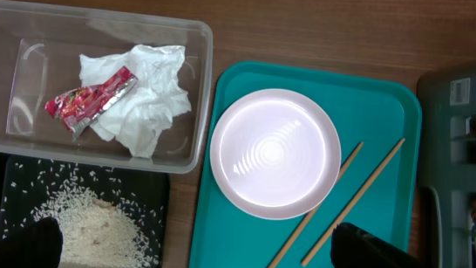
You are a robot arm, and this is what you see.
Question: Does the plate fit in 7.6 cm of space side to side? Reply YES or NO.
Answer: NO

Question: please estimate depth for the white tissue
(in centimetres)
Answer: About 41.3 cm.

